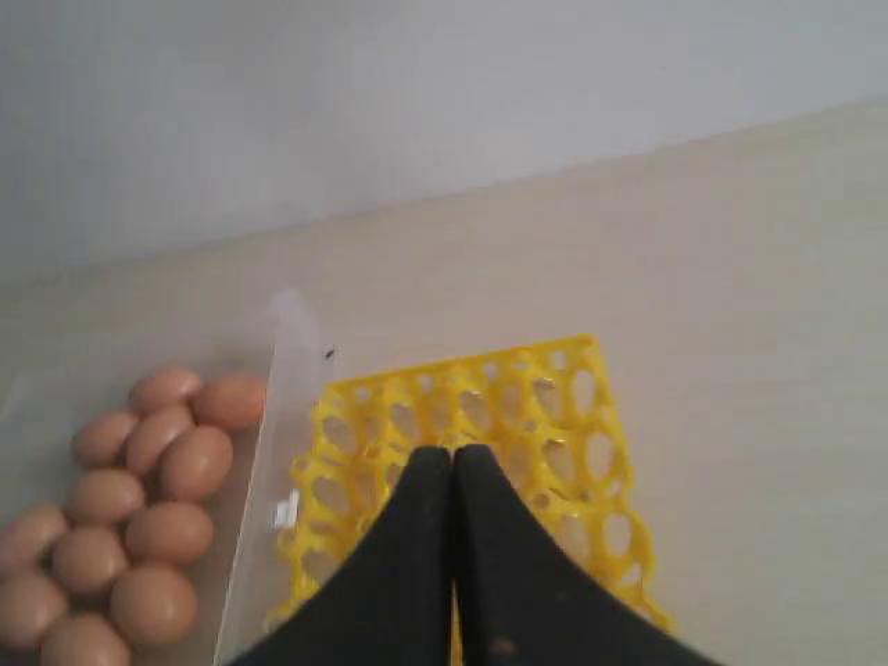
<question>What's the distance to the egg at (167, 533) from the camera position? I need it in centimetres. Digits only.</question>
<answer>41.5</answer>
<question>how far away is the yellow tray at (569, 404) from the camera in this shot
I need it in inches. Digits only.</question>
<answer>16.5</answer>
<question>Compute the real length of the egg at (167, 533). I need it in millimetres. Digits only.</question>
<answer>49</answer>
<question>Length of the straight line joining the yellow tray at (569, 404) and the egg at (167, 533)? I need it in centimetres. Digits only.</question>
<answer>25.5</answer>
